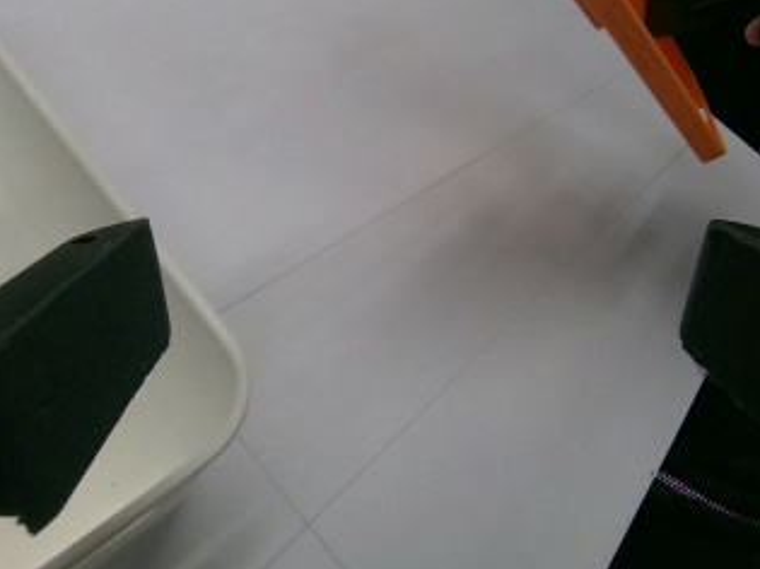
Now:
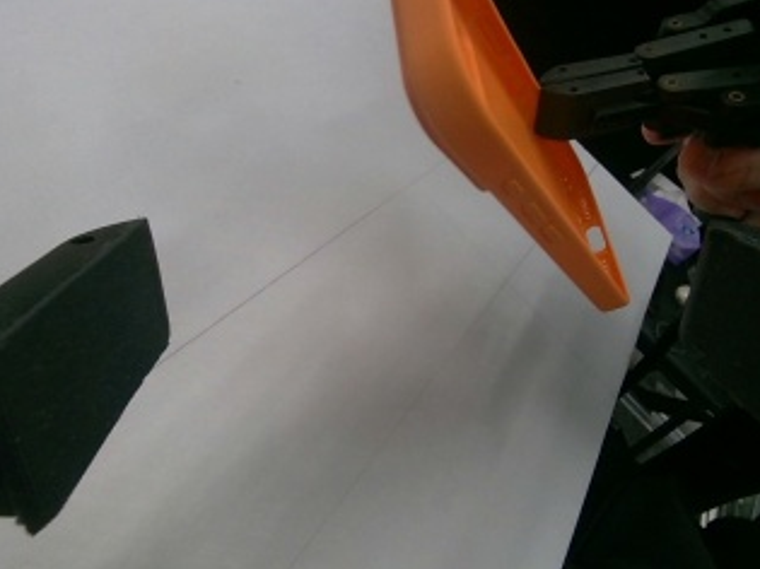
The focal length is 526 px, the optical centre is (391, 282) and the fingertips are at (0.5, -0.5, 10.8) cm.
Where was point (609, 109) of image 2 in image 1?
[703, 2]
